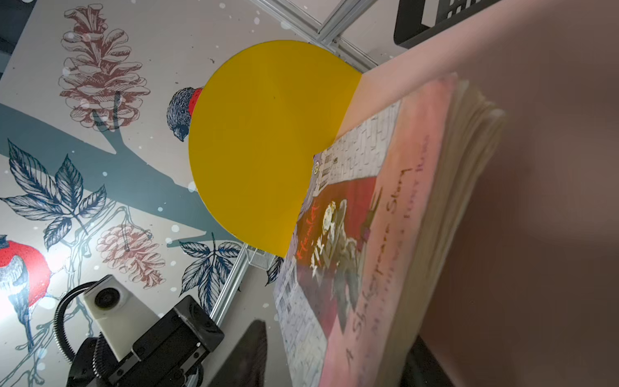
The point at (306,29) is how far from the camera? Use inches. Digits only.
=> 26.5
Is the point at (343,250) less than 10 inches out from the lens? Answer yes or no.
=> yes
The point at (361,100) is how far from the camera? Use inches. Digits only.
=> 10.1
